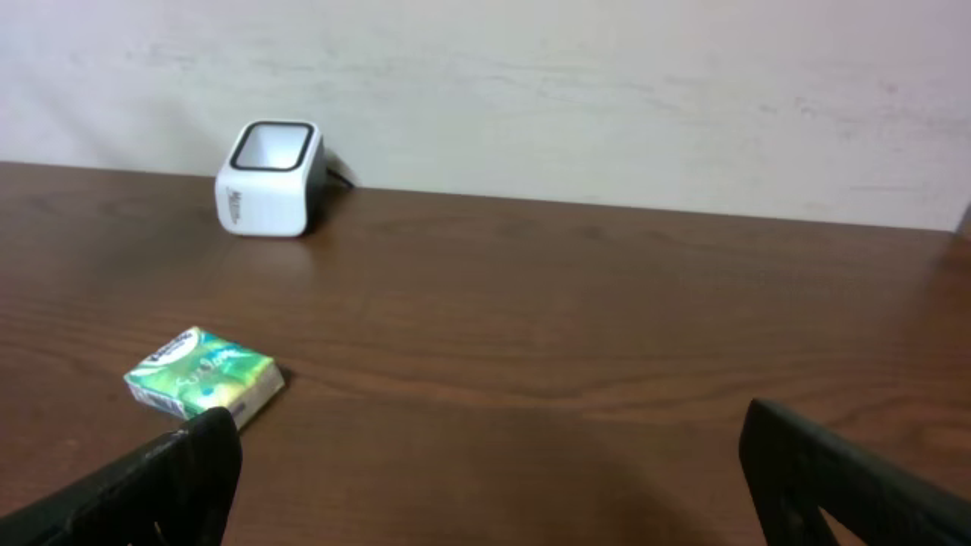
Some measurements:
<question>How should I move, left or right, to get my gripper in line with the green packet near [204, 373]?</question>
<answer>Left.</answer>
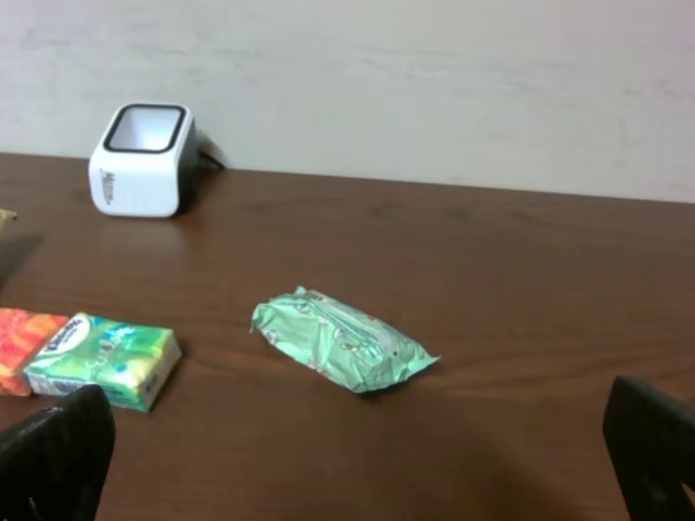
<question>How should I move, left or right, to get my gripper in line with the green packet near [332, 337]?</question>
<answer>Left.</answer>
